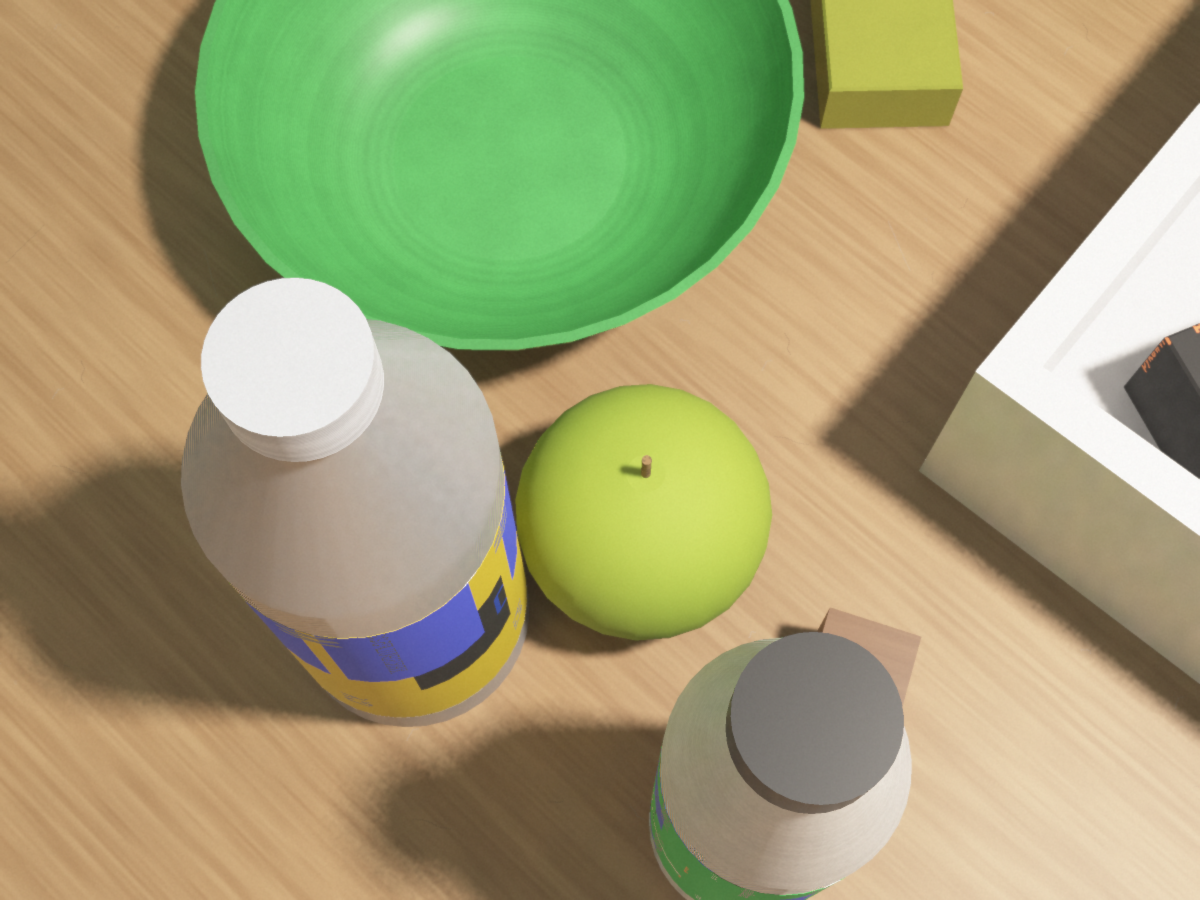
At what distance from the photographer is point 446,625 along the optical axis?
0.342 meters

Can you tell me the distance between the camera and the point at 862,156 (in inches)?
19.24

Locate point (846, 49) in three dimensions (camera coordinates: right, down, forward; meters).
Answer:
(0.076, -0.124, 0.475)

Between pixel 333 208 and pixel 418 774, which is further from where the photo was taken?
pixel 333 208

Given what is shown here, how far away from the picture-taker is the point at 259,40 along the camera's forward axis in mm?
463

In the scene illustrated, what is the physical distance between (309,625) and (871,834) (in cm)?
12.0

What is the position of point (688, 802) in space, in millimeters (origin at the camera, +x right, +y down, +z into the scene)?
(17, 69, 303)

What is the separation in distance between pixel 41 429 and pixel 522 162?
0.549 feet

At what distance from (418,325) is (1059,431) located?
17.6cm

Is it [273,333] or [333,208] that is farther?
[333,208]

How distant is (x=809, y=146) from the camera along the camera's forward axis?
19.29 inches

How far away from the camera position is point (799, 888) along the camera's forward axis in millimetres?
304

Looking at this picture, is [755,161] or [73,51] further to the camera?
[73,51]

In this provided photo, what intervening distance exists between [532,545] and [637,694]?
0.061 meters

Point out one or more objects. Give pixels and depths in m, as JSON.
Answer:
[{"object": "bottle", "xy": [357, 502], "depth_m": 0.290}]

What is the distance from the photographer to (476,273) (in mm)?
470

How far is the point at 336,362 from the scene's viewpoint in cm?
26.7

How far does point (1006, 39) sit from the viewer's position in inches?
19.81
